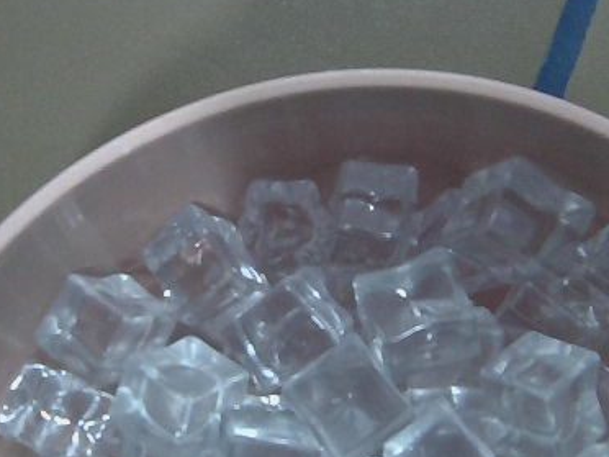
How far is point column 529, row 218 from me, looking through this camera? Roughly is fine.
About 7 in
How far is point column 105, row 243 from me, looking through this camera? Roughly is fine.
About 7 in
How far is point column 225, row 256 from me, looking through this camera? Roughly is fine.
About 7 in
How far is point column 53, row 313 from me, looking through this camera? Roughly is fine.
About 7 in
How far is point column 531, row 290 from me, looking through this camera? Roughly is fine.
About 7 in
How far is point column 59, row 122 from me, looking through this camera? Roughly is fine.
About 9 in
